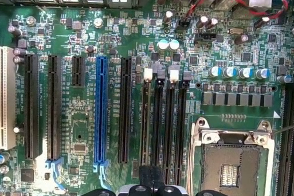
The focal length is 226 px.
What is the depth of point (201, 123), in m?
0.198
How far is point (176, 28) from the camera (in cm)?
18.8
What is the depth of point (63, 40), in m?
0.194
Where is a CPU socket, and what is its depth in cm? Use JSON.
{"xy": [230, 166], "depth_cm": 20.0}
